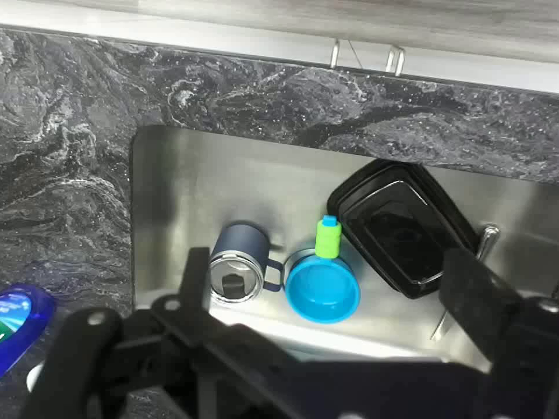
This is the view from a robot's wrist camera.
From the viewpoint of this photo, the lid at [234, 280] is 24.6 in away.
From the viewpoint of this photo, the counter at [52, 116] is 19.8 in away.
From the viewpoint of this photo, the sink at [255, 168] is 25.8 in away.
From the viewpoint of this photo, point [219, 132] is 19.5 in away.
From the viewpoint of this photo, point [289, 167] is 25.5 in away.
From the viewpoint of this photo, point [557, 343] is 3.8 in away.
